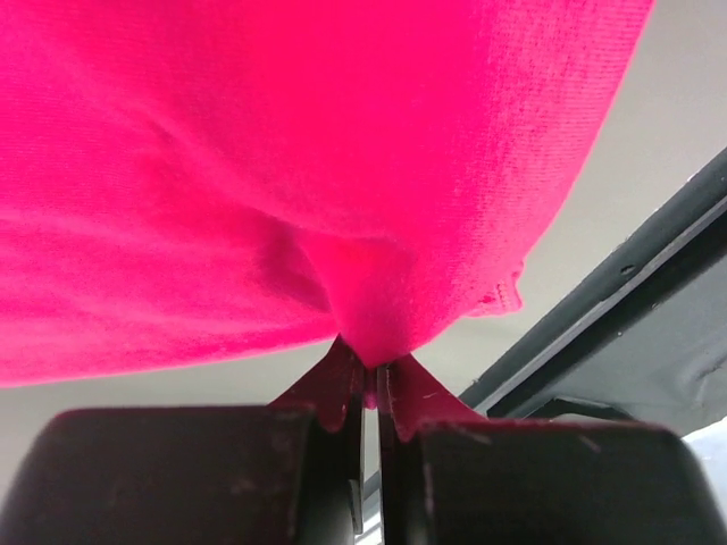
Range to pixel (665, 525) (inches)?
1.1 in

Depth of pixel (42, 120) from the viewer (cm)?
10.5 cm

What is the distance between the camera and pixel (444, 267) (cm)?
11.7 cm

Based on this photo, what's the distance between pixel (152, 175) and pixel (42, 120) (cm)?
2.6 cm

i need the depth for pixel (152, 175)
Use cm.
11.5 cm

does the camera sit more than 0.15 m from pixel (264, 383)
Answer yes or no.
yes

